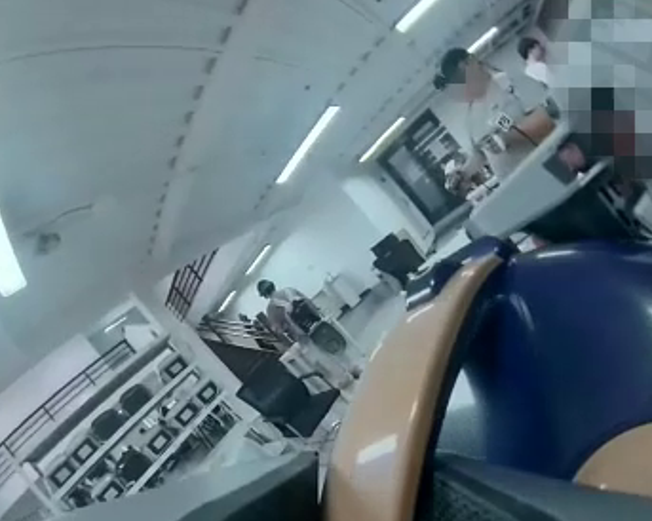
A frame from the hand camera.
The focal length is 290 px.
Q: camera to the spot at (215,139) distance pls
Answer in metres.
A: 2.71
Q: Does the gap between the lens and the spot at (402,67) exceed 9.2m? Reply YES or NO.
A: NO
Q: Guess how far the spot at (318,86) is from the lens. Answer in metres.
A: 3.19
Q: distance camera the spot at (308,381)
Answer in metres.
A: 2.47
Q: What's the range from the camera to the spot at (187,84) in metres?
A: 1.93
